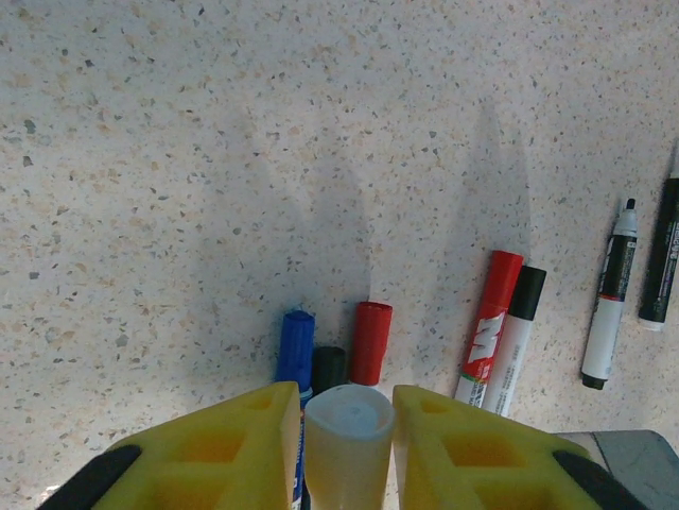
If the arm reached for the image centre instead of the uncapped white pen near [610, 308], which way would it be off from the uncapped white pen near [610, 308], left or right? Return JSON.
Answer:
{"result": "left"}
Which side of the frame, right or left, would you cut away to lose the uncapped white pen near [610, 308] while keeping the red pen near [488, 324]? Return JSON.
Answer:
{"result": "right"}
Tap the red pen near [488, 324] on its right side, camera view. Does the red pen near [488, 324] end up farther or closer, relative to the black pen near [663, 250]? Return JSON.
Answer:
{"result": "farther"}
